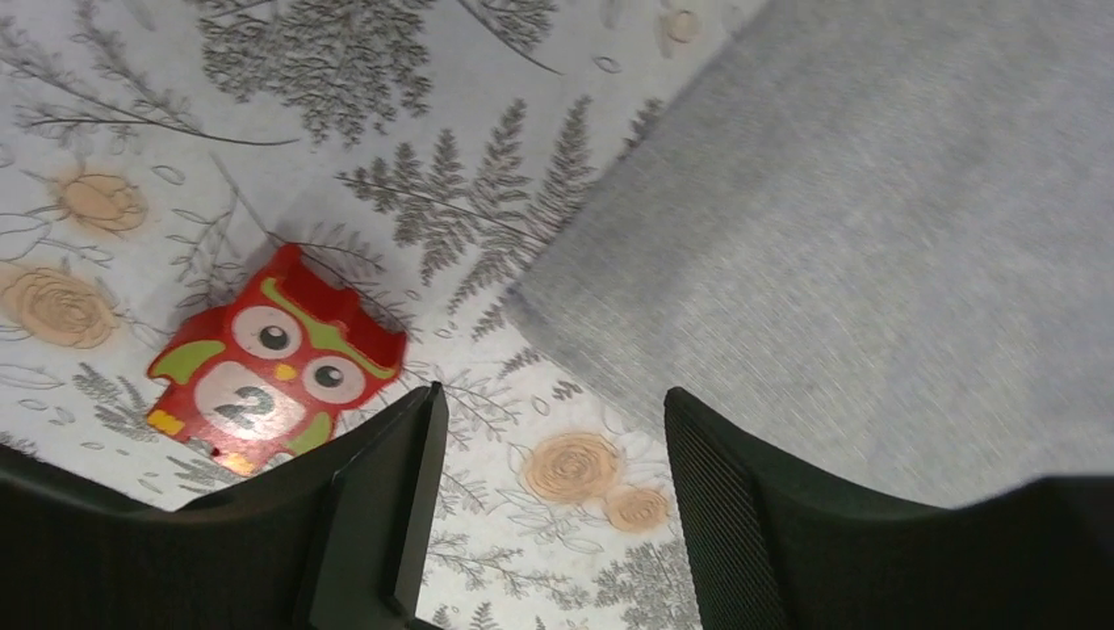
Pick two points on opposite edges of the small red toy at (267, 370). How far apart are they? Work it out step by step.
Real size ≈ 6.7 cm
Endpoints: (194, 438), (354, 291)
Size in the image = √((354 - 194)² + (438 - 291)²) = 217 px
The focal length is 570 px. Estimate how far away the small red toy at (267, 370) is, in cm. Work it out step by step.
Depth = focal length · real size / size in the image = 570 · 6.7 / 217 = 17.6 cm
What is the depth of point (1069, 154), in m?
0.180
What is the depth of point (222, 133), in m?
0.145
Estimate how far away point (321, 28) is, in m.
0.137
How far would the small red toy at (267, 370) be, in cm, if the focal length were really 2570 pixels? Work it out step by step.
Depth = focal length · real size / size in the image = 2570 · 6.7 / 217 = 79.4 cm
